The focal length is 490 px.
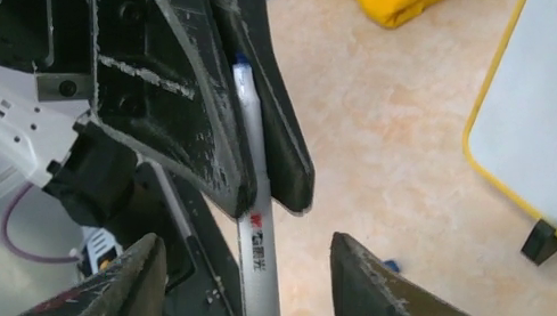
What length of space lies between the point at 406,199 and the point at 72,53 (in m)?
0.352

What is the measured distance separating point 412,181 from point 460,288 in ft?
0.367

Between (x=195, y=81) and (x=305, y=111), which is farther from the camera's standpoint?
(x=305, y=111)

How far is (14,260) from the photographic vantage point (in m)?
0.647

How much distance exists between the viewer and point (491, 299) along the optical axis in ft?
1.223

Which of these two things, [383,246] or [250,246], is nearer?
[250,246]

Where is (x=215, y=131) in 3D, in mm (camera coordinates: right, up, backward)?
(-16, 6, -122)

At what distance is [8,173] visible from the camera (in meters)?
0.770

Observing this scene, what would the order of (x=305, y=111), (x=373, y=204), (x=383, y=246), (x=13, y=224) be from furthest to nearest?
(x=13, y=224) > (x=305, y=111) > (x=373, y=204) > (x=383, y=246)

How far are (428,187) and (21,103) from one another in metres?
0.379

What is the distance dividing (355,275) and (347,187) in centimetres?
37.6

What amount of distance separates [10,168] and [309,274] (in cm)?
55.9

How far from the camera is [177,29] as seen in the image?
0.421ft

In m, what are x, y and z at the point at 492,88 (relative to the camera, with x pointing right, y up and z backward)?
(0.166, 0.054, -0.388)

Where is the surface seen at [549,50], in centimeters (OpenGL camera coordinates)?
(18.5, 7.3, -34.2)

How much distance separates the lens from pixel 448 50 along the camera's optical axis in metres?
0.543

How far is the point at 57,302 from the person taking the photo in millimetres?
91

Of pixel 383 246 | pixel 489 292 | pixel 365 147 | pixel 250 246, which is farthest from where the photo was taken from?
pixel 365 147

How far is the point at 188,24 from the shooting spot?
129 millimetres

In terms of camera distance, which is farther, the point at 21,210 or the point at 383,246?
the point at 21,210

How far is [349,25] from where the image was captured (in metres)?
0.642

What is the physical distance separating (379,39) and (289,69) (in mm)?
118

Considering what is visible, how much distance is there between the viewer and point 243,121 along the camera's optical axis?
0.412 feet
